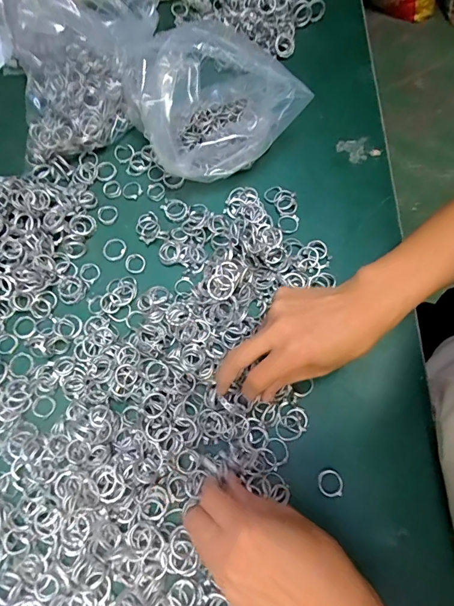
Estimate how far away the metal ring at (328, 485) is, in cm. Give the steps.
Edge pixels: (330, 468), (330, 498)
True span ≈ 2.4 cm
Span in the image = 498 - 468 = 30 px
Focal length ≈ 410 px
Distance = focal length * true span / span in the image = 410 * 2.4 / 30 = 32.8 cm
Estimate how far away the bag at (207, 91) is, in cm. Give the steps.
Edge pixels: (143, 46), (263, 155)
True span ≈ 16.3 cm
Span in the image = sqrt((263 - 143)^2 + (155 - 46)^2) = 162 px
Distance = focal length * true span / span in the image = 410 * 16.3 / 162 = 41.3 cm
